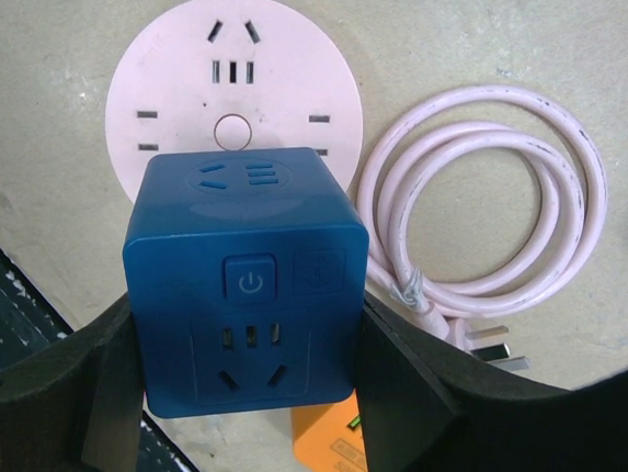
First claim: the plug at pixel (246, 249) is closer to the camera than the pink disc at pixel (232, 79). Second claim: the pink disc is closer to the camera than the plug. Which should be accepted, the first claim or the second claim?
The first claim.
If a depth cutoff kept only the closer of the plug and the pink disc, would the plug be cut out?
No.
